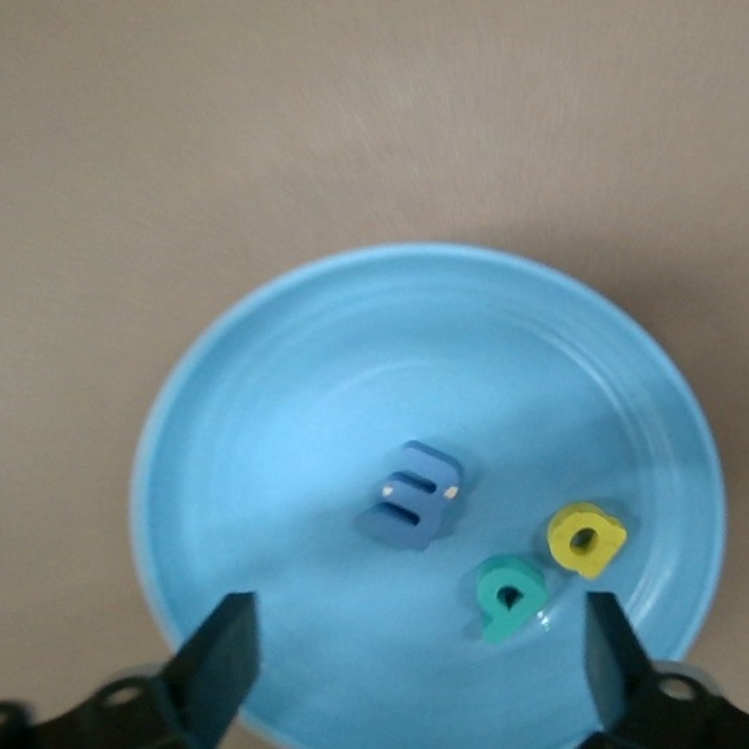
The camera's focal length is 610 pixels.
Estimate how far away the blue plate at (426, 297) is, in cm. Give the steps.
Actual size ≈ 19.5 cm
Edges: (131, 496), (724, 496)
Size in pixels = 724 − 131 = 593 px
Depth = focal length × actual size ÷ size in pixels = 610 × 19.5 ÷ 593 = 20.1 cm
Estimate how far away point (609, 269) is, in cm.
20.8
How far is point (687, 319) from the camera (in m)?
0.212
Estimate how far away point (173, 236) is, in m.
0.207
